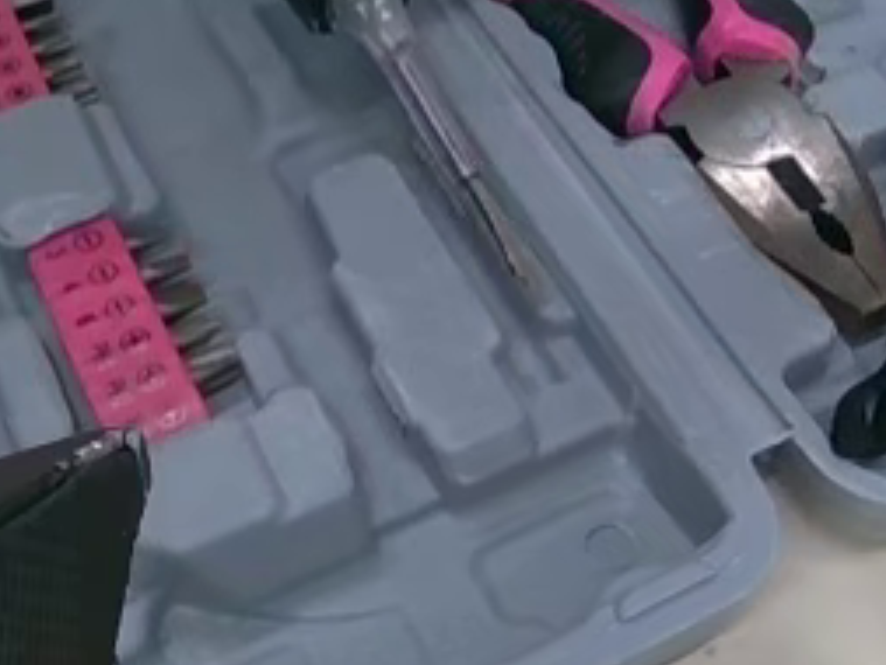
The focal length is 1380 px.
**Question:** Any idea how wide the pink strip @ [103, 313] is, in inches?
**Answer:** 0.6 in

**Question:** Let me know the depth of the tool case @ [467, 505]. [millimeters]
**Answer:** 222 mm

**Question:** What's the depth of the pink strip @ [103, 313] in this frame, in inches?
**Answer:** 8.9 in

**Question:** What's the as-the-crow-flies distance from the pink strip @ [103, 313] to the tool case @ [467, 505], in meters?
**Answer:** 0.067 m

